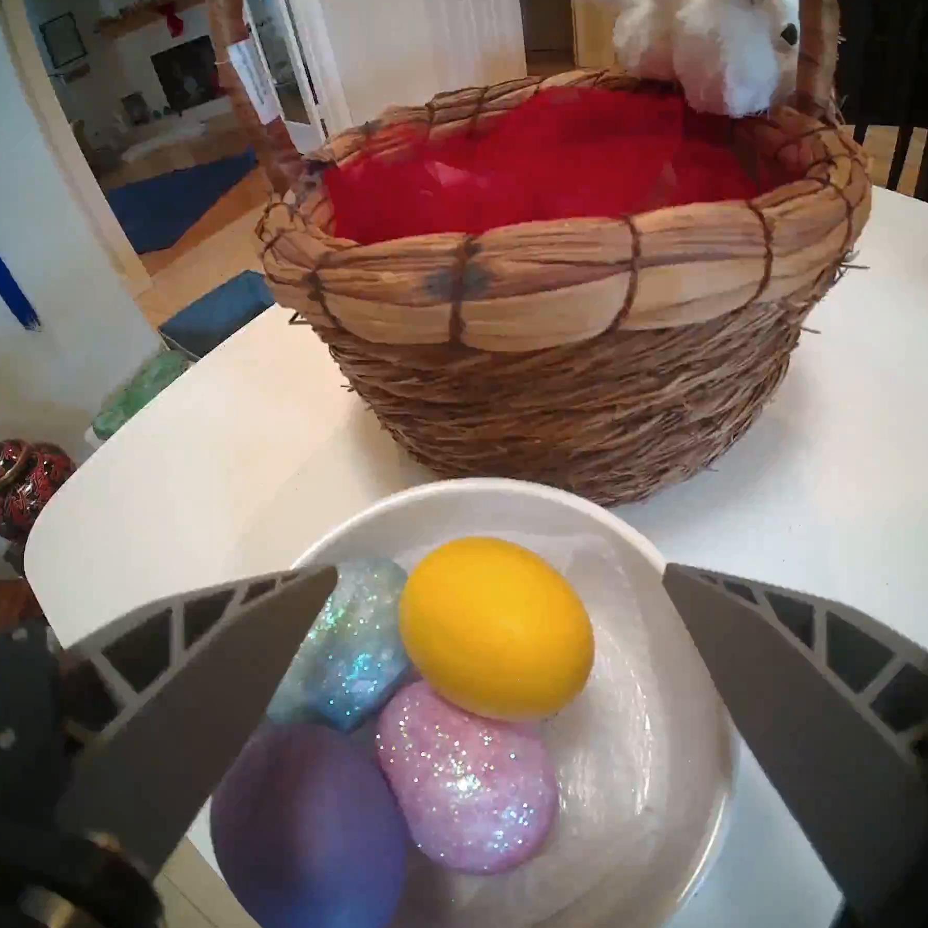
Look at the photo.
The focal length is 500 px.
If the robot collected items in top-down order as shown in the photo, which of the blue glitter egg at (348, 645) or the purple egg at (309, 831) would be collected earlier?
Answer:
the blue glitter egg
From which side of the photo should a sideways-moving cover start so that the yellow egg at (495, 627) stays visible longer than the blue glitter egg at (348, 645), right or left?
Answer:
left
